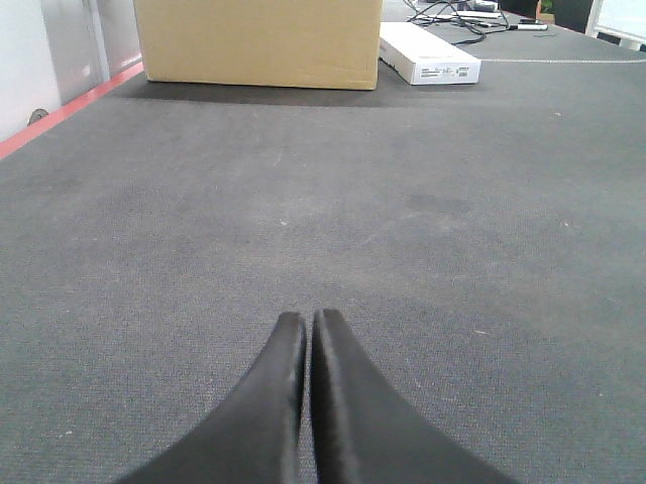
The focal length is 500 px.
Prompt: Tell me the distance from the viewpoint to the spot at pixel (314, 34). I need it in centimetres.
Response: Approximately 92.4 centimetres

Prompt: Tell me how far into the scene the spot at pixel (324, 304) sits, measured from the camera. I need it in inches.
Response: Approximately 15.0 inches

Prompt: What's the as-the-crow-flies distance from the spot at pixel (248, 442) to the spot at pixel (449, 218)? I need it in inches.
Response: Approximately 18.3 inches

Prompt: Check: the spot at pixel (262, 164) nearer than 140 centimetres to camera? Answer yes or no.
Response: Yes

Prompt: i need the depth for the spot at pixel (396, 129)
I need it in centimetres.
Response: Approximately 76.4 centimetres

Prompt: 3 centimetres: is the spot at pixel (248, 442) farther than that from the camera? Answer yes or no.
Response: Yes

